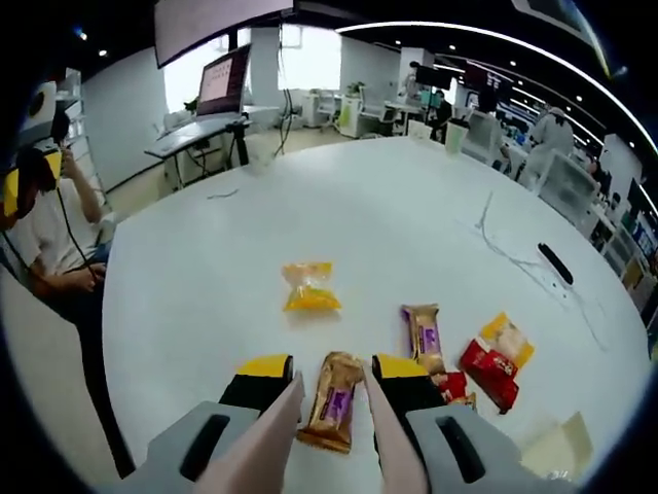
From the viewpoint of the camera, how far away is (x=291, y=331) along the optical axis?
229 mm

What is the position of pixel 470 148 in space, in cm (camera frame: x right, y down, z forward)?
(127.6, -97.9, 154.3)

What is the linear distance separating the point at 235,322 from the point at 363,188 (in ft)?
1.49

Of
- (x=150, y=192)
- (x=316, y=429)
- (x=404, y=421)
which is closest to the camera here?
(x=404, y=421)

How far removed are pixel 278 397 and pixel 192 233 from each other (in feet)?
1.32

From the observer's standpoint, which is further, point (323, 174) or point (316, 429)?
point (323, 174)

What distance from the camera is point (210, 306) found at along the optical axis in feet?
0.80

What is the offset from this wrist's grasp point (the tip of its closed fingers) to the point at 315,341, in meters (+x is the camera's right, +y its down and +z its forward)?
(-0.030, 0.038, 0.095)

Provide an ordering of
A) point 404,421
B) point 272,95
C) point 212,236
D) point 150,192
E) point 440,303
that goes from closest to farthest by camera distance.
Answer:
point 404,421
point 440,303
point 212,236
point 150,192
point 272,95

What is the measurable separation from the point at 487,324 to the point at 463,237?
22.9cm

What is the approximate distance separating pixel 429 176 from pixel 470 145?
1418mm

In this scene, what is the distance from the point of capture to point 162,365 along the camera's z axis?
6.59 inches

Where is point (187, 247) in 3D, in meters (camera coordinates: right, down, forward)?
(-0.259, -0.013, 0.329)

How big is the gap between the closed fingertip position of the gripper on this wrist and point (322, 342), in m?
0.10

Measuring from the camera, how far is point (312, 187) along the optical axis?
1.766 ft

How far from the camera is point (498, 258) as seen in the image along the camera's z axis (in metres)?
0.36

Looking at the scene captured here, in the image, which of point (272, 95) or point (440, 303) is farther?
point (272, 95)

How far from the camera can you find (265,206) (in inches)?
17.71

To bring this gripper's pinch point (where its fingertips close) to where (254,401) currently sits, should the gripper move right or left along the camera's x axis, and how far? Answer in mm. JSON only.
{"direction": "left", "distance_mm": 39}

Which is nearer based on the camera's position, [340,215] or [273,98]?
[340,215]

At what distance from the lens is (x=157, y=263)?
0.949 ft

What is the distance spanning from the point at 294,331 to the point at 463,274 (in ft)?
0.92

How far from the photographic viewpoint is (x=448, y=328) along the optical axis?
0.778 feet

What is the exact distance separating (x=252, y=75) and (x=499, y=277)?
483.3cm

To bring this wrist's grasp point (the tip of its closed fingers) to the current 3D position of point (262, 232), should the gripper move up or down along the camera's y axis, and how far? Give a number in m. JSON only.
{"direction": "up", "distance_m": 0.096}

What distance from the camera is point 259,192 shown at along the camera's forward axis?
0.51 meters

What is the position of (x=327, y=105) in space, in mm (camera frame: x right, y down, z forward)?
(-107, -3345, 4064)
